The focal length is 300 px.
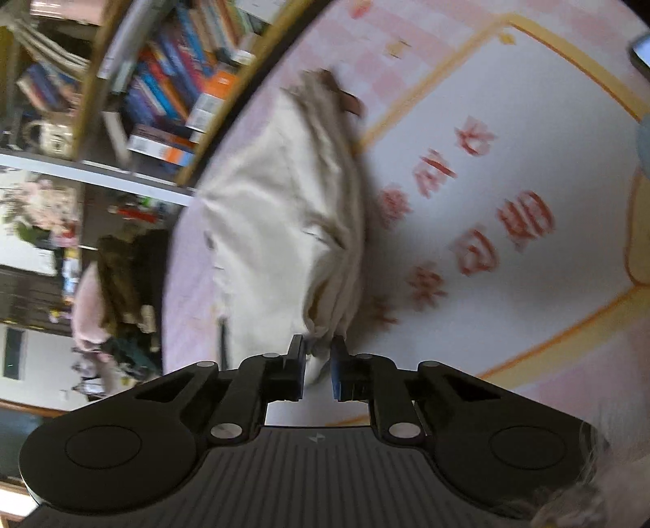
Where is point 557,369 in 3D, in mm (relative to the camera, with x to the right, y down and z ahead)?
(114, 46, 102)

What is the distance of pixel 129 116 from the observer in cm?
53.7

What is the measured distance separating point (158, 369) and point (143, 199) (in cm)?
48.6

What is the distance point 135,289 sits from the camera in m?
0.704

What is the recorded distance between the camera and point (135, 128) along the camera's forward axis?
1.864 ft

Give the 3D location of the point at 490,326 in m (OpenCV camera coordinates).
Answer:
(0.091, 0.029, 0.137)

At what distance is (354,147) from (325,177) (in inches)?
1.77

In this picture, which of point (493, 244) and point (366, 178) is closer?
point (493, 244)

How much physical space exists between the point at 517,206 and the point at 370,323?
12.0 centimetres

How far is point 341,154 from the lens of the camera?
0.771ft

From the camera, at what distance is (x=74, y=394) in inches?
73.97

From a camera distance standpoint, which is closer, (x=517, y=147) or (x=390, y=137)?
(x=517, y=147)

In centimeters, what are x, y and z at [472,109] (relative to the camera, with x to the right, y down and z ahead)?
(10.3, -10.5, 15.8)

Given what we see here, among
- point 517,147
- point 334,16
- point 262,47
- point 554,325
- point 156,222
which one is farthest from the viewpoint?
point 156,222

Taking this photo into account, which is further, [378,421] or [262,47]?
[262,47]

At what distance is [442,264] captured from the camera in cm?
16.6

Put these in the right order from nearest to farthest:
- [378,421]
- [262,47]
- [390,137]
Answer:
[378,421] < [390,137] < [262,47]

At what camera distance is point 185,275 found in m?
0.587

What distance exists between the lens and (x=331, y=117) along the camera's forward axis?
0.840 feet

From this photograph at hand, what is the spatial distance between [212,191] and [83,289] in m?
0.741

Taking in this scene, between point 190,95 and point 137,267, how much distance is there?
19.19 inches

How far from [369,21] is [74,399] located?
3051mm

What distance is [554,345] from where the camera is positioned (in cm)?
10.6
